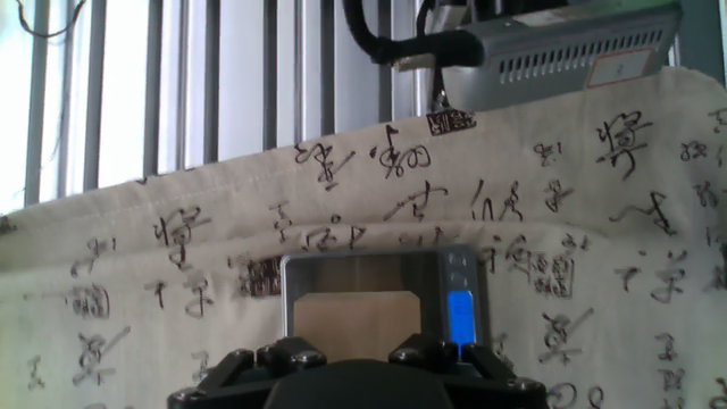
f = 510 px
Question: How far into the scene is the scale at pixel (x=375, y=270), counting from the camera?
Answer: 33 centimeters.

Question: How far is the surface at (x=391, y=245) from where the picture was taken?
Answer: 33 centimeters.

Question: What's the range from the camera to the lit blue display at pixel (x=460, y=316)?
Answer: 33 centimeters.

